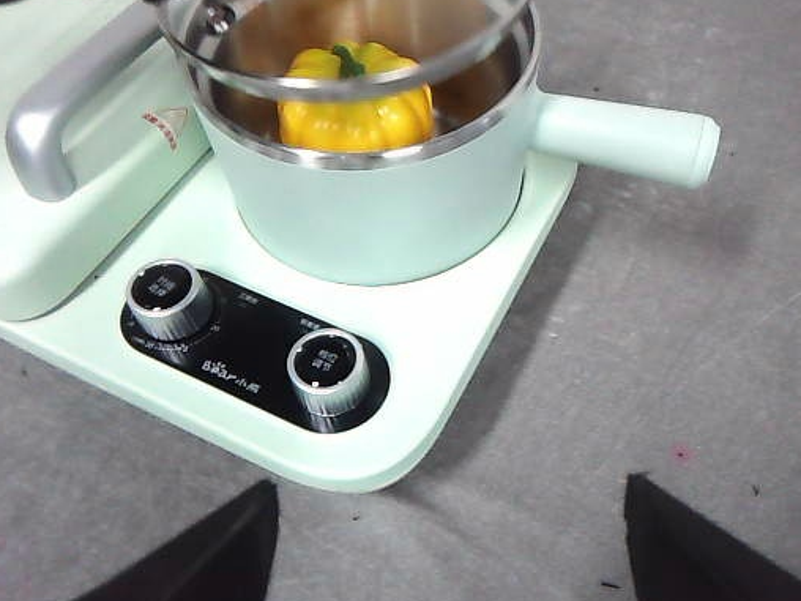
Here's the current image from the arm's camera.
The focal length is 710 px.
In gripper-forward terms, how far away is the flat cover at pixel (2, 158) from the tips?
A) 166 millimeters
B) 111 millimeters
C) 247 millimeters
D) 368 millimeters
C
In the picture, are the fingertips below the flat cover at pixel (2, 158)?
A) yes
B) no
A
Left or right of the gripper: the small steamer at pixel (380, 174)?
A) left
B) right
A
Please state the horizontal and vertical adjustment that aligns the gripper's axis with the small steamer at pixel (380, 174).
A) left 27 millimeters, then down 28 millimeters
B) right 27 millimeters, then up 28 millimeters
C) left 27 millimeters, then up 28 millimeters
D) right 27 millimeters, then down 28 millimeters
C
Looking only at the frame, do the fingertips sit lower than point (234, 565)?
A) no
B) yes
A
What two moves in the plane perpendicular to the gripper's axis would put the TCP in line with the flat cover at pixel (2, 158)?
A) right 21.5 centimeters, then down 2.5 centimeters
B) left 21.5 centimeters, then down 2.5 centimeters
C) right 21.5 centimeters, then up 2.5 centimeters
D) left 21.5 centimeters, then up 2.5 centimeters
D
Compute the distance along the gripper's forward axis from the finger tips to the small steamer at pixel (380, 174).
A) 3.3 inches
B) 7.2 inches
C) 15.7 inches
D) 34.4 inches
B
